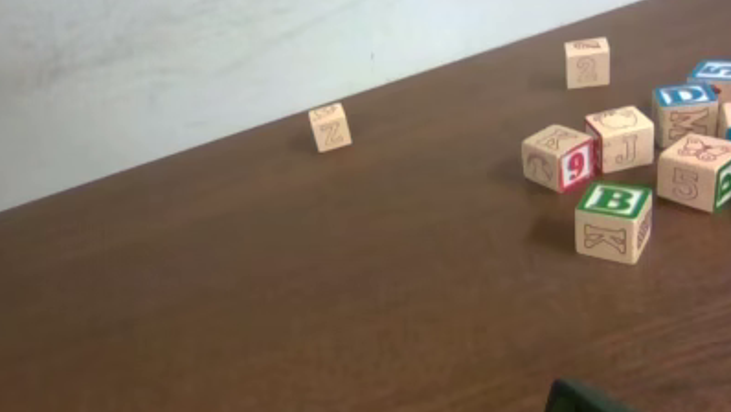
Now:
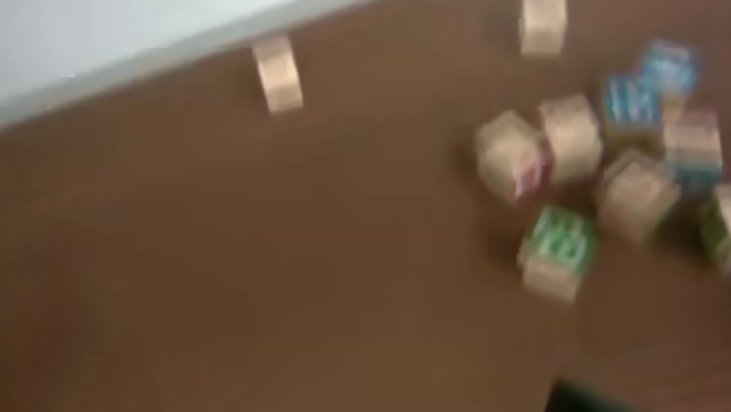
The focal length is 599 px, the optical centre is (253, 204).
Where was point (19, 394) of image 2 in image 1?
[38, 375]
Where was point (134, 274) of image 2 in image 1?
[172, 276]
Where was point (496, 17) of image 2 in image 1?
[540, 71]
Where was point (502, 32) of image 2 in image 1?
[547, 81]
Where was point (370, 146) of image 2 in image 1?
[414, 166]
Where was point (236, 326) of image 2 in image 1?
[264, 308]
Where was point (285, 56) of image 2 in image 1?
[334, 102]
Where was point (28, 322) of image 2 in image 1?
[63, 319]
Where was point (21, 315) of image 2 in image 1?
[57, 314]
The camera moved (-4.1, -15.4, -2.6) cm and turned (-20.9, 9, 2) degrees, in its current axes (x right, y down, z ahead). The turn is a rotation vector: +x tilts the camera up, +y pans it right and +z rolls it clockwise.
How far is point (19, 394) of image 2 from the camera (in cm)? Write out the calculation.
Same point in image 1: (38, 375)
Lens distortion: small
With the camera's turn undone = (38, 375) rotated by (20.9, -9, -2) degrees = (-63, 165)
Shift in y = 165 - 394 = -229 px
Pixels from centre = 165 - 204 = -39 px
Depth = (focal length * move down - pixels from centre * move ahead) / shift = (599 * (-15.4) - (-39) * (-2.6)) / (-229) = (-9224.6 - 101.4) / (-229) = -9326 / (-229) = 40.7 cm
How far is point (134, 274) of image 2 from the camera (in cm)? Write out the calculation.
Same point in image 1: (172, 276)
Lens distortion: small
With the camera's turn undone = (172, 276) rotated by (20.9, -9, -2) degrees = (68, 57)
Shift in y = 57 - 274 = -217 px
Pixels from centre = 57 - 204 = -147 px
Depth = (focal length * move down - pixels from centre * move ahead) / shift = (599 * (-15.4) - (-147) * (-2.6)) / (-217) = (-9224.6 - 382.2) / (-217) = -9606.8 / (-217) = 44.3 cm
